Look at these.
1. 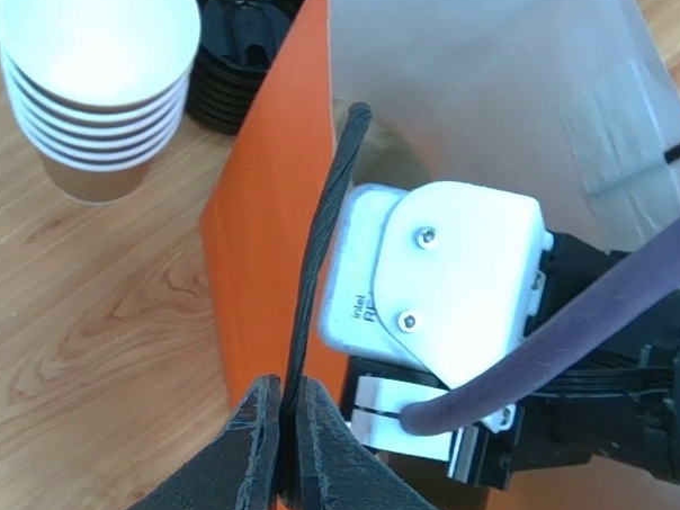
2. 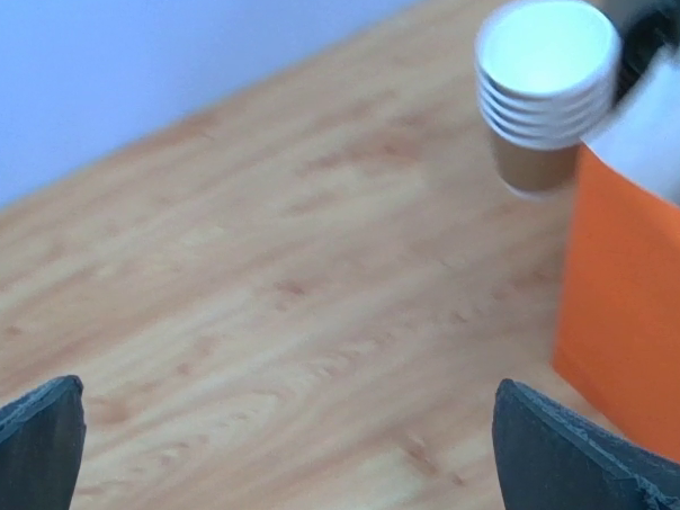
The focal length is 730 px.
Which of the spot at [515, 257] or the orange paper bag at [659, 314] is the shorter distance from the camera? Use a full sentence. In the depth comparison of the spot at [515, 257] and the orange paper bag at [659, 314], the closer one is the orange paper bag at [659, 314].
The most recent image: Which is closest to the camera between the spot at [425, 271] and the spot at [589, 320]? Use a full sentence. Comparing the spot at [425, 271] and the spot at [589, 320], the smaller distance from the camera belongs to the spot at [589, 320].
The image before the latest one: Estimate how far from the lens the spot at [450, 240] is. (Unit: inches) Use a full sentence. Relative to the camera, the spot at [450, 240] sits at a depth of 6.8 inches.
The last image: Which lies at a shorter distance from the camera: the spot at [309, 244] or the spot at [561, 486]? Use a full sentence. Looking at the spot at [309, 244] and the spot at [561, 486], what sits nearer the lens is the spot at [561, 486].
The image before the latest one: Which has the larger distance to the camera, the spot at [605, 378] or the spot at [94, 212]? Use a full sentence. Between the spot at [605, 378] and the spot at [94, 212], the one lying at greater depth is the spot at [94, 212].
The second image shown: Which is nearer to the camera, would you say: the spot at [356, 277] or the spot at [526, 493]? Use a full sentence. Between the spot at [526, 493] and the spot at [356, 277], the nearer to the camera turns out to be the spot at [526, 493].
